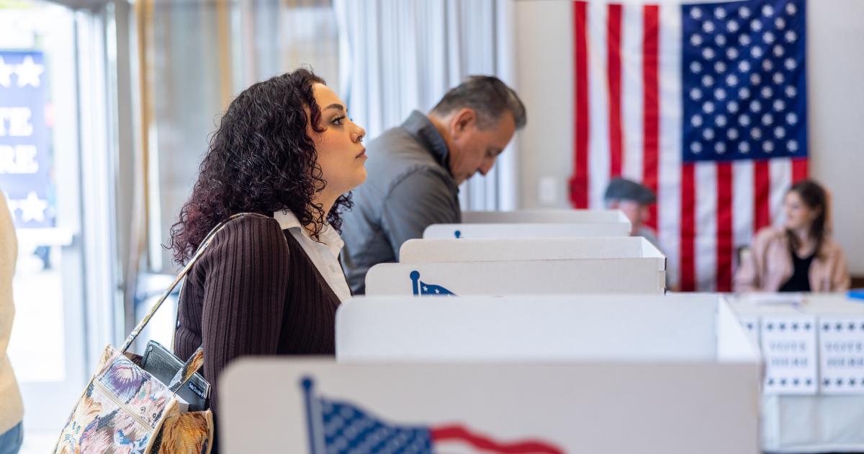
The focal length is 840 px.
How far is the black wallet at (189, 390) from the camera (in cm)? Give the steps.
Endpoints: (145, 349), (208, 406)
Real span: about 11.6 cm
Span in the image = sqrt((208 - 145)^2 + (406 - 349)^2) = 85 px
Distance = focal length * real span / span in the image = 840 * 11.6 / 85 = 114.6 cm
